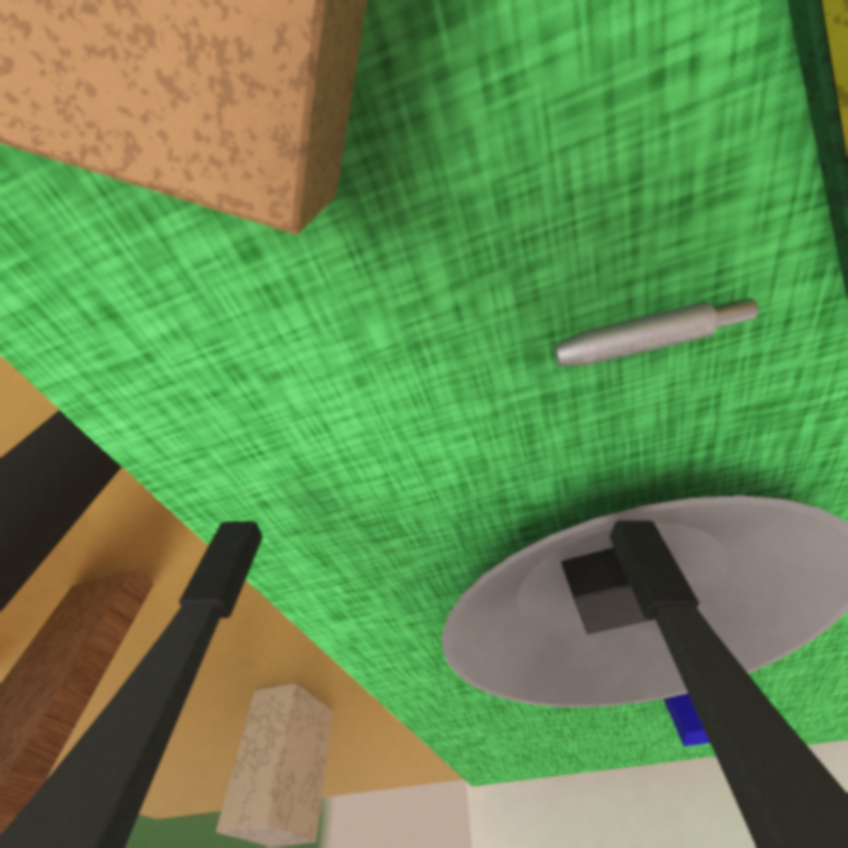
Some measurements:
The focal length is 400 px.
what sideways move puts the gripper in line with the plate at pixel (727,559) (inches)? Right: 4.7 in
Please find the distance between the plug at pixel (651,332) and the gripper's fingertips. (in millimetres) 74 mm
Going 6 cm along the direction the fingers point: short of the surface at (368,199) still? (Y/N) N
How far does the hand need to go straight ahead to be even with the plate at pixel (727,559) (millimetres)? 29 mm
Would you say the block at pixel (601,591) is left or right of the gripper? Right
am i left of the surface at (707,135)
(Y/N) Y
